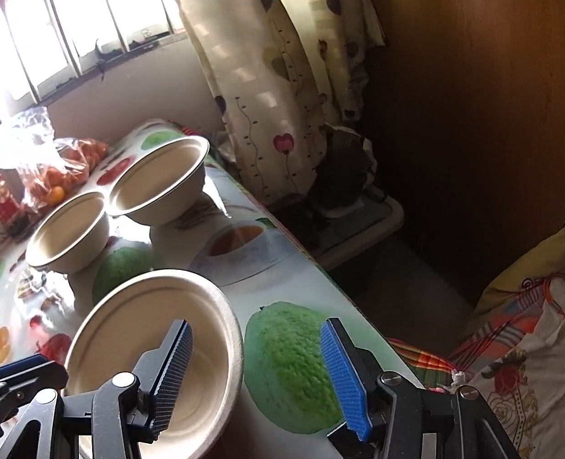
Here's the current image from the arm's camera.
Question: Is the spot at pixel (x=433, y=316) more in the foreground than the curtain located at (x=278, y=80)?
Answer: No.

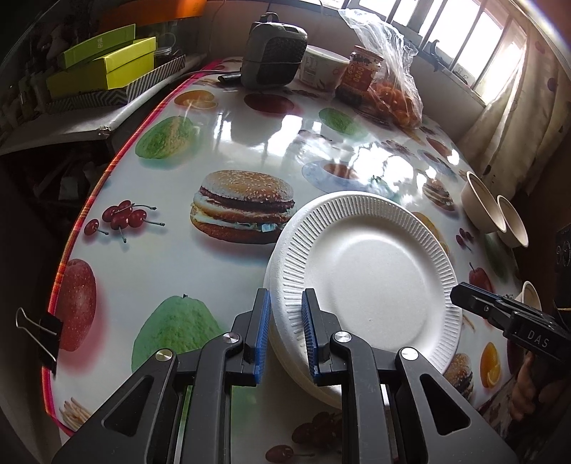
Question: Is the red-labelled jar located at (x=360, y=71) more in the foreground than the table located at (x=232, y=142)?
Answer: No.

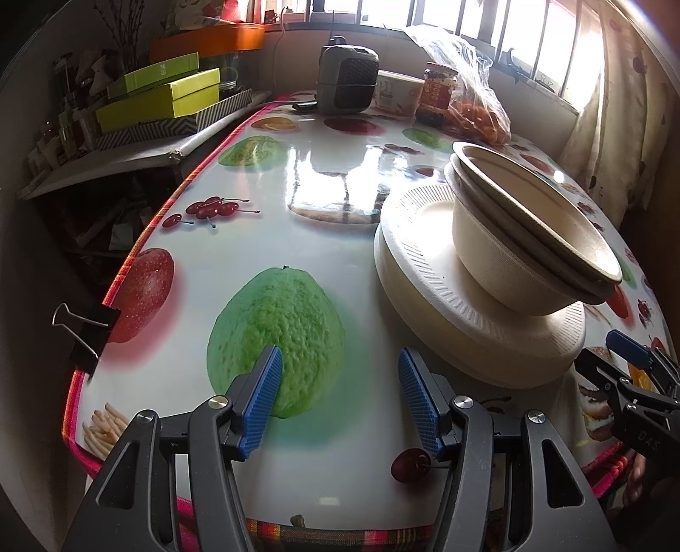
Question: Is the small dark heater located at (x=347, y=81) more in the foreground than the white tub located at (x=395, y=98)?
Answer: Yes.

